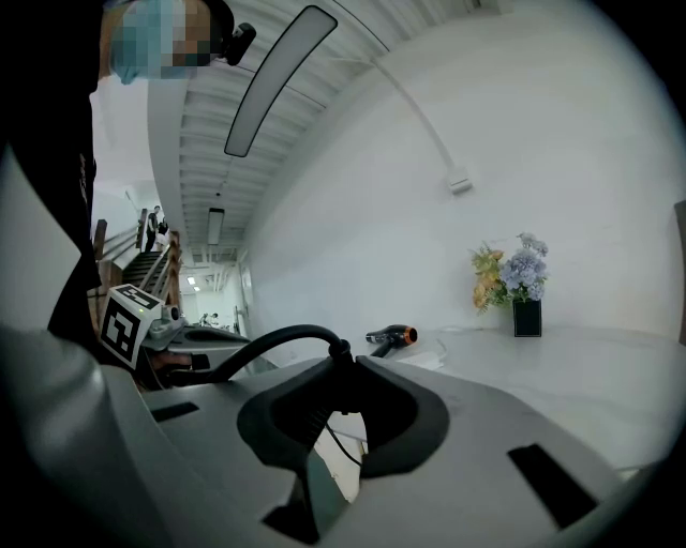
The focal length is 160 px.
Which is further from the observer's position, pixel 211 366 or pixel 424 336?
pixel 424 336

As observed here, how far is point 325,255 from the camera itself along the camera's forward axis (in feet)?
3.906

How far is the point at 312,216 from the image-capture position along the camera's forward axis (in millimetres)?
1297

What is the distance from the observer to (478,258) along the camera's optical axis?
0.458 m

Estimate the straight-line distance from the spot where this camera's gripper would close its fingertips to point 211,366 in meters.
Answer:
0.168

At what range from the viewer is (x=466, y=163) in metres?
0.501

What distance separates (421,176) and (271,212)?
1943 millimetres

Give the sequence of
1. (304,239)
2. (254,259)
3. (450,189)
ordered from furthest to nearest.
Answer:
(254,259) > (304,239) > (450,189)

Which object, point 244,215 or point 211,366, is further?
point 244,215

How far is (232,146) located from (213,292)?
512.4 centimetres

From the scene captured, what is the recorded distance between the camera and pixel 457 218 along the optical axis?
1.865ft

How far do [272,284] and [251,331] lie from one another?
2.118m

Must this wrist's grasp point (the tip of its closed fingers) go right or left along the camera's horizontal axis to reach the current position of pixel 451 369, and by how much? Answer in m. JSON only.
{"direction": "right", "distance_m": 0.288}

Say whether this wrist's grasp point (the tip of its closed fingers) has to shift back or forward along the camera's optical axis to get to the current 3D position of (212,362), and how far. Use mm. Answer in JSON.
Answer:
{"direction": "forward", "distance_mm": 40}

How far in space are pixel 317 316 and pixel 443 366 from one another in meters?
1.060

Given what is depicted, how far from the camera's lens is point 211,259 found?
3.875m

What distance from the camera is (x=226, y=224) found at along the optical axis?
2.826 m

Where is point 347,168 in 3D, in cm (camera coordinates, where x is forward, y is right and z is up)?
(98.3, 1.6, 72.3)

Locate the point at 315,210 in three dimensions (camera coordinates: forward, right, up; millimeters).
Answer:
(1259, -243, 529)

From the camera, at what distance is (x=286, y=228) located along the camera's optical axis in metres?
1.659

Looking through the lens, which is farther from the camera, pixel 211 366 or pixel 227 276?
pixel 227 276

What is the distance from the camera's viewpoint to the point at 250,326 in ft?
11.035

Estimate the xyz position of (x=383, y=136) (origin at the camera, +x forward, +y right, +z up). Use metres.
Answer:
(0.767, 0.222, 0.815)

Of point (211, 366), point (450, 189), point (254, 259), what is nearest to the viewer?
point (211, 366)

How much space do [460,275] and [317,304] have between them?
3.356 feet

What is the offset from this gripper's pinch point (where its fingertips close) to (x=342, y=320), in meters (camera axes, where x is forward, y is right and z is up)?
(0.984, -0.013, -0.264)

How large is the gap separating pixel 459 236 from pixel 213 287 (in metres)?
6.208
